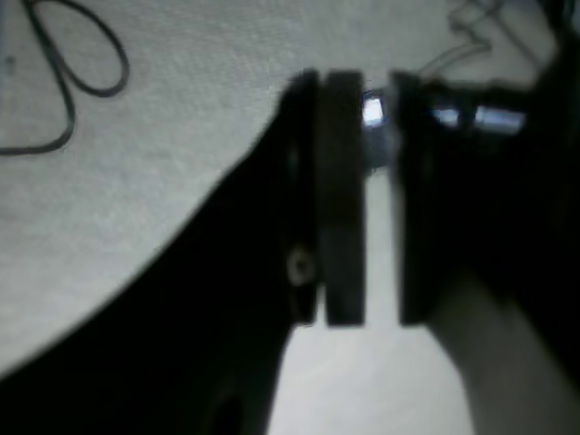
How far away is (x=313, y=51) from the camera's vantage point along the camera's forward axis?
2.525 ft

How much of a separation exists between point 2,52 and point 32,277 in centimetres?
31.9

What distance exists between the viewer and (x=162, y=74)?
776mm

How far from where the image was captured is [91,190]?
2.771 feet

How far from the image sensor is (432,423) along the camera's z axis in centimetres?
107.6

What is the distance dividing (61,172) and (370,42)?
44.9 centimetres

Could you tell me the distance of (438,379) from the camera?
1033 mm

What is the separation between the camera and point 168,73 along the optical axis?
0.776 metres

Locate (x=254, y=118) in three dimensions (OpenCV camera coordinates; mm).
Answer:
(-45, -137, 809)

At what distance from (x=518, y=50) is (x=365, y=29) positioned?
22.5 centimetres

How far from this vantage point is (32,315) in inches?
36.44

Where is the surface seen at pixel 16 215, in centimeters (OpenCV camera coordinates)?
(-36.3, -0.6, 85.5)

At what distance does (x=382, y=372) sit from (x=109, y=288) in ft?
1.509

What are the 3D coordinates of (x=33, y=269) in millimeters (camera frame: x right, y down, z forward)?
(-353, 70, 893)

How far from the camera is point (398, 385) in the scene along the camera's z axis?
1028 millimetres

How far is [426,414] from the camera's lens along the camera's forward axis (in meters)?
1.065

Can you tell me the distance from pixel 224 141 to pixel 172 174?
0.284 feet

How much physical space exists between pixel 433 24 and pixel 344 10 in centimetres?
12.3
